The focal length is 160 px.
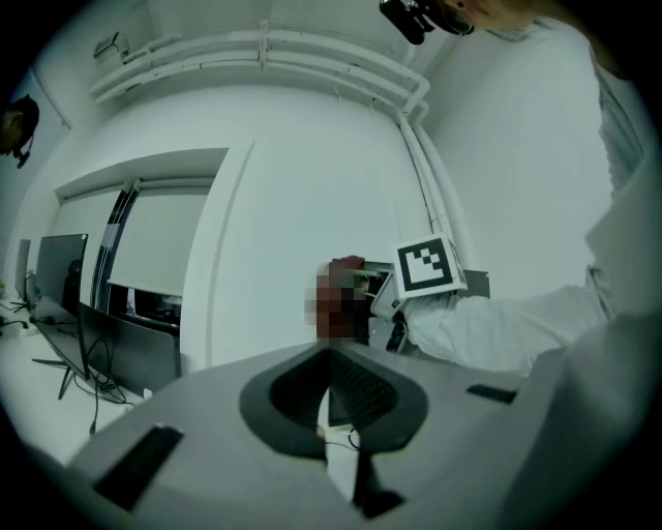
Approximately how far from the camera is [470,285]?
0.398 m

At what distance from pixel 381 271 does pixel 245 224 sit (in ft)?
1.699

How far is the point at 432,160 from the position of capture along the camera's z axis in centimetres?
94.1

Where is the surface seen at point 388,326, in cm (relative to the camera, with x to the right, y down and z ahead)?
(7.4, 7.7, 18.4)

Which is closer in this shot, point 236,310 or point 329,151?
point 236,310

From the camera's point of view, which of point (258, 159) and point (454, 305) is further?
point (258, 159)

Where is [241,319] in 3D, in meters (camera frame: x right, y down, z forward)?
(-0.280, 0.171, 0.445)

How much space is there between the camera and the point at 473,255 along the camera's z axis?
2.322 feet

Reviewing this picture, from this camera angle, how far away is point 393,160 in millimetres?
856

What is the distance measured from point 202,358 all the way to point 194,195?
0.796 metres

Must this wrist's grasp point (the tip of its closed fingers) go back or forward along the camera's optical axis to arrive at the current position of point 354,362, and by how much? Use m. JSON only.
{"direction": "back", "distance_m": 0.031}

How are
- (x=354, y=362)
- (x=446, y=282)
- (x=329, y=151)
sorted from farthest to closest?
1. (x=329, y=151)
2. (x=446, y=282)
3. (x=354, y=362)

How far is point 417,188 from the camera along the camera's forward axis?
0.847 metres

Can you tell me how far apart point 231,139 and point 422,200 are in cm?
109.9

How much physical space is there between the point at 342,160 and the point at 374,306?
0.809m

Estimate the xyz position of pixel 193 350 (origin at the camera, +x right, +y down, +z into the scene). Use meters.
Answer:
(-0.417, 0.261, 0.355)

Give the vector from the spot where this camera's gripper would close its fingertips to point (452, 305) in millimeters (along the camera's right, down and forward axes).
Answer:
(130, -8, 37)

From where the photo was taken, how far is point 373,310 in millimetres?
181

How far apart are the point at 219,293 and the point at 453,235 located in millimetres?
1218

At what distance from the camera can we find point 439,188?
921 mm

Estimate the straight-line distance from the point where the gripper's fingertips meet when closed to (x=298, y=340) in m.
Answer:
0.426

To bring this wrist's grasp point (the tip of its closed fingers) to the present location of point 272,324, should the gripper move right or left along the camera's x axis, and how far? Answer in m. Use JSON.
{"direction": "left", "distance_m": 0.191}

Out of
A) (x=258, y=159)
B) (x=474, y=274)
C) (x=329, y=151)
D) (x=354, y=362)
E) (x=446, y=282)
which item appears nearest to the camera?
(x=354, y=362)

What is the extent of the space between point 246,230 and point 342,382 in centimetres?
56.4

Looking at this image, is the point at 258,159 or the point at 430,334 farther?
the point at 258,159

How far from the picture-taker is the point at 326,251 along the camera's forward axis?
0.578 meters

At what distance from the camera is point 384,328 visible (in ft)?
0.614
